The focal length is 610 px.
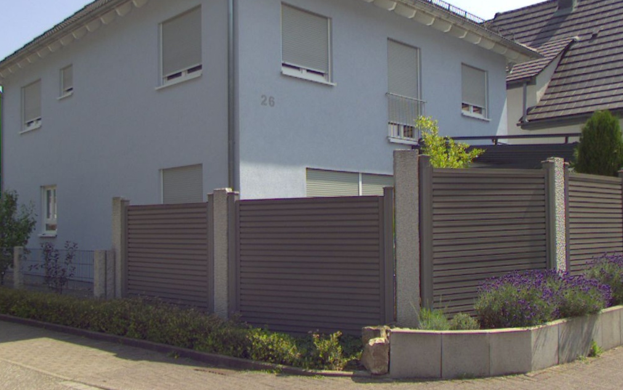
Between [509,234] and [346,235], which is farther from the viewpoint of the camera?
[509,234]

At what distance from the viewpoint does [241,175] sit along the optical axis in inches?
409

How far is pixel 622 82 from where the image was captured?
1956 cm

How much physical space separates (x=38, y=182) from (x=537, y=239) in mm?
13049

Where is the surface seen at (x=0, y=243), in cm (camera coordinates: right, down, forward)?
(-668, 100, 1245)

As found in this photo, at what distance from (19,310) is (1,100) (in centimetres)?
1055

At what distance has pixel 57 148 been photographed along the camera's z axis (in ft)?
49.7

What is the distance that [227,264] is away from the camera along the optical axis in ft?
24.7

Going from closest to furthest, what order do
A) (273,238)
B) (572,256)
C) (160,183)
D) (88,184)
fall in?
(273,238), (572,256), (160,183), (88,184)

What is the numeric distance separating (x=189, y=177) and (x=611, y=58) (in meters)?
15.6

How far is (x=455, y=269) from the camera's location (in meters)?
7.00

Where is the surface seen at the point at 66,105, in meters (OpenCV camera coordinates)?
(-6.18, -2.19, 14.86)

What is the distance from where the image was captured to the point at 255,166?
34.9ft

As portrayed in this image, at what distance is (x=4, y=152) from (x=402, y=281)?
15.1m

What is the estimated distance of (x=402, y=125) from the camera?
46.4ft

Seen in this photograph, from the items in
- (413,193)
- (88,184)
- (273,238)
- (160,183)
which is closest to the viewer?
(413,193)

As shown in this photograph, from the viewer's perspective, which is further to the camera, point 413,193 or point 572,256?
point 572,256

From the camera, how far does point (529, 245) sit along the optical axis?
7610 mm

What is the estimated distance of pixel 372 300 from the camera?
22.5 ft

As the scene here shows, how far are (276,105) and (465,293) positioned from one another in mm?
5307

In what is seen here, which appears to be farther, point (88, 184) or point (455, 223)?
point (88, 184)

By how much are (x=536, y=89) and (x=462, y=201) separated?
1551 centimetres

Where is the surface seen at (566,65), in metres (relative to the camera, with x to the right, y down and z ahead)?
(8.48, -4.16, 21.84)
